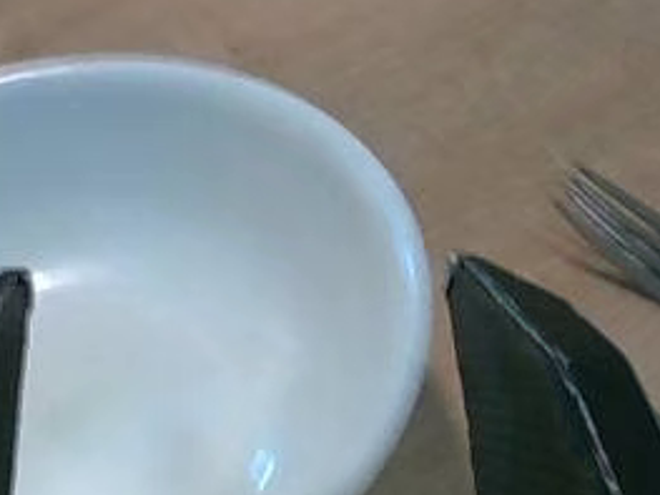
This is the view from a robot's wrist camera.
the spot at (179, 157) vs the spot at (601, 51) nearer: The spot at (179, 157).
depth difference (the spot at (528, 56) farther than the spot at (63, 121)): 0.090m.
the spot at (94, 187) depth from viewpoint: 0.238m.
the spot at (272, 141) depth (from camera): 0.222m.
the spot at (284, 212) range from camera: 0.220m.
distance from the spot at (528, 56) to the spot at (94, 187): 0.153m.
